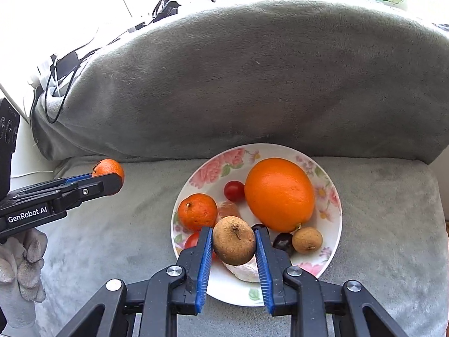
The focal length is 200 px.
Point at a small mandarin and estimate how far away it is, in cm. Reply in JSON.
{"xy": [197, 212], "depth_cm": 18.9}
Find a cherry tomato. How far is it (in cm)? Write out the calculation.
Position in the image: (234, 191)
Endpoints: (234, 181), (234, 202)
Size in the image = 202 - 181 = 21 px
Real size ≈ 2.5 cm
Depth = focal length * real size / size in the image = 200 * 2.5 / 21 = 23.8 cm
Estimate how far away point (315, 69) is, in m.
0.144
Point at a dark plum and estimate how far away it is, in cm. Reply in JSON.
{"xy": [283, 241], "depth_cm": 17.9}
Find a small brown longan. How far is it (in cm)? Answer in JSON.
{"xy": [307, 239], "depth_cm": 15.9}
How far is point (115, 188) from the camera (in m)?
0.161
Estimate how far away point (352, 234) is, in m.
0.183
